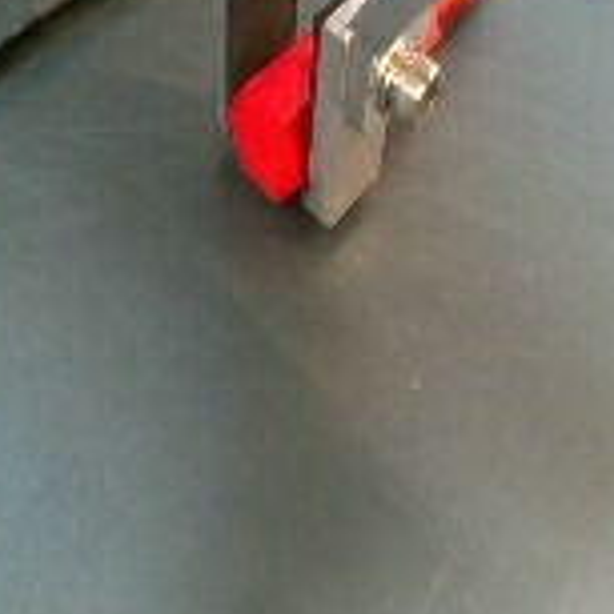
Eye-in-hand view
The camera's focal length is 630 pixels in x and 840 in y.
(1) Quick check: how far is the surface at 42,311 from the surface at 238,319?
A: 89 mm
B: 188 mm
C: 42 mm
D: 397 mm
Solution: C
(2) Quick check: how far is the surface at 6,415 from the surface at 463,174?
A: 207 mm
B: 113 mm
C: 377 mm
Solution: B
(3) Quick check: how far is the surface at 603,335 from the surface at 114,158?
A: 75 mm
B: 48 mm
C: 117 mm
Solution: C
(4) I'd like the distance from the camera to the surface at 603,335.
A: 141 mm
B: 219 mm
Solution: A
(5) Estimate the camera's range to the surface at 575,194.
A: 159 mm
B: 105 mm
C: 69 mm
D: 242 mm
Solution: A
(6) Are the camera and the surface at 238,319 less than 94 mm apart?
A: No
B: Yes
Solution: A
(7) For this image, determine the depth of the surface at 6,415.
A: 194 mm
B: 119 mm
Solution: B
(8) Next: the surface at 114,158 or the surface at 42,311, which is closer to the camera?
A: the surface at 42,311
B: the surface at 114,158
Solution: A
